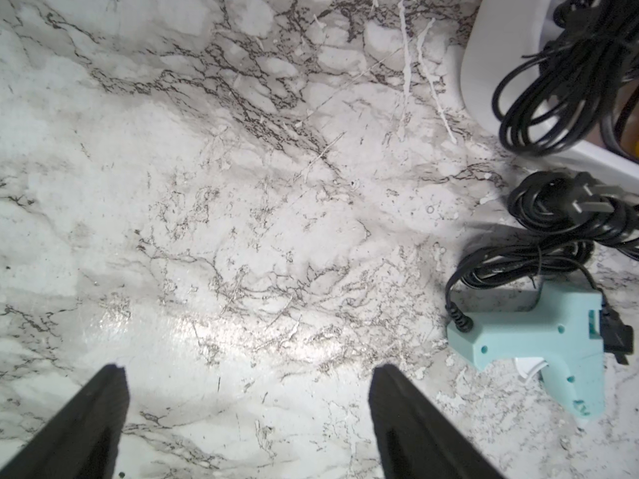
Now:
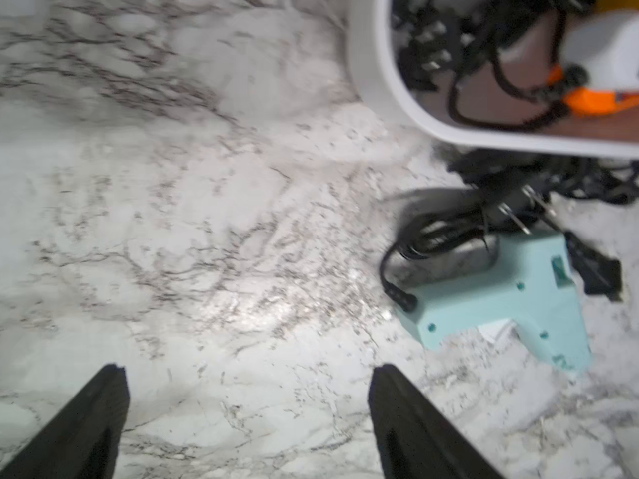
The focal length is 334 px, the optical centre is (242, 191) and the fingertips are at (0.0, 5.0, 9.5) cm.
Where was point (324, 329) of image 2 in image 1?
[364, 374]
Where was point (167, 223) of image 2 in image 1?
[257, 244]
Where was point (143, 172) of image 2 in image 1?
[250, 194]
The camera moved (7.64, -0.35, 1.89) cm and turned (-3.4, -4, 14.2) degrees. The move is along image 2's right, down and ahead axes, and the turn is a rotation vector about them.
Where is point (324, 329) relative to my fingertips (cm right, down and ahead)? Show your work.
Same point in image 1: (364, 374)
Lens distortion: small
Without the rotation = (364, 374) rotated by (3.4, 4, -14.2) degrees = (427, 317)
Parallax in x = 427 - 324 = 103 px
Pixels from centre = 427 - 242 = 185 px
Depth = (focal length * move right - pixels from centre * move ahead) / parallax = (334 * 7.64 - 185 * 1.89) / 103 = (2551.76 - 349.65) / 103 = 2202.11 / 103 = 21.4 cm
Right of the camera ≈ 5.3 cm
Down from the camera ≈ 8.3 cm
From the fingertips = (right, down, depth) - fingertips = (5.3, 8.3, 21.4) - (0.0, 5.0, 9.5) = (5.3, 3.3, 11.9) cm
If I closed now, would that point be between the fingertips? no
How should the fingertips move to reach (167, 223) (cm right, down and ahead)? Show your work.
Same point in image 1: (257, 244)
Lens distortion: small
Without the rotation = (257, 244) rotated by (3.4, 4, -14.2) degrees = (290, 216)
Parallax in x = 290 - 167 = 123 px
Pixels from centre = 290 - 242 = 48 px
Depth = (focal length * move right - pixels from centre * move ahead) / parallax = (334 * 7.64 - 48 * 1.89) / 123 = (2551.76 - 90.72) / 123 = 2461.04 / 123 = 20.0 cm
Right of the camera = (x - centre x) * depth / focal length = (167 - 242) * 20.0 / 334 = -4.5 cm
Down from the camera = (y - centre y) * depth / focal length = (223 - 191) * 20.0 / 334 = 1.9 cm
From the fingertips = (right, down, depth) - fingertips = (-4.5, 1.9, 20.0) - (0.0, 5.0, 9.5) = (-4.5, -3.1, 10.5) cm
If I closed now, would that point be between the fingertips? no
